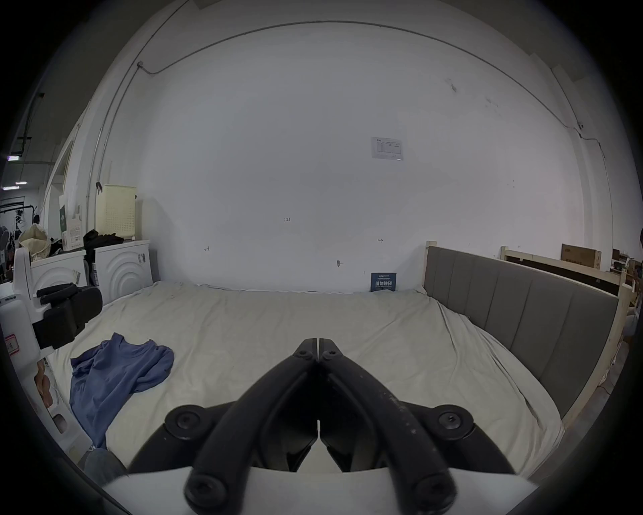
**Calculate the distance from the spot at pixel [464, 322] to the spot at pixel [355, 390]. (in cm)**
80.5 centimeters

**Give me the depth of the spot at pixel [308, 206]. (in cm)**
118.8 centimeters

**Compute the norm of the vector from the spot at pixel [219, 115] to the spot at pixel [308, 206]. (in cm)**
109.8 centimeters

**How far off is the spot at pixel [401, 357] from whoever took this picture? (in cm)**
50.4 centimeters

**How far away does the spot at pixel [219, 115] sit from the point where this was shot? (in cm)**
110.1 centimeters

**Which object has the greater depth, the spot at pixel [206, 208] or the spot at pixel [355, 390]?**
the spot at pixel [206, 208]

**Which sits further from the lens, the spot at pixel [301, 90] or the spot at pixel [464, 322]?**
the spot at pixel [301, 90]

